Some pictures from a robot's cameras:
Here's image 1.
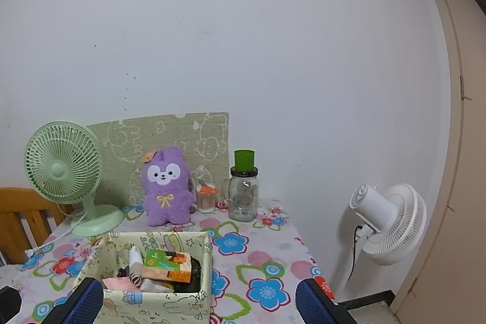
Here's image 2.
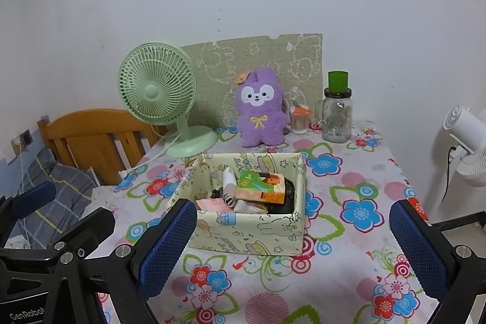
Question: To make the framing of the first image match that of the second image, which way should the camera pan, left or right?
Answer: left

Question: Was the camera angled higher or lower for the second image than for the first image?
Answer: lower

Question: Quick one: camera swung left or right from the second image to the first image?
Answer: right

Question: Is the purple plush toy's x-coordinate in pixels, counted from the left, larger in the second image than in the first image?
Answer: yes

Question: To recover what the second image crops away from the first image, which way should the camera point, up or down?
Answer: up

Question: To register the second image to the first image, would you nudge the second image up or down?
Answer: down

